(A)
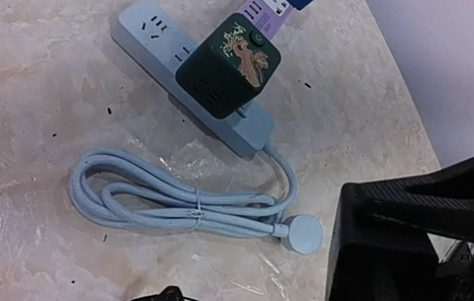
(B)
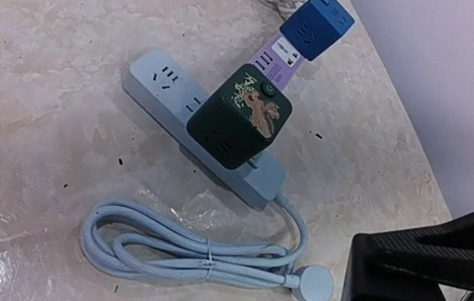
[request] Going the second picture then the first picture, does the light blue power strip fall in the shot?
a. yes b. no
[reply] b
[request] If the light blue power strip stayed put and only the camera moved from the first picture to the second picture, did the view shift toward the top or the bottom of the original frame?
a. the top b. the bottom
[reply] a
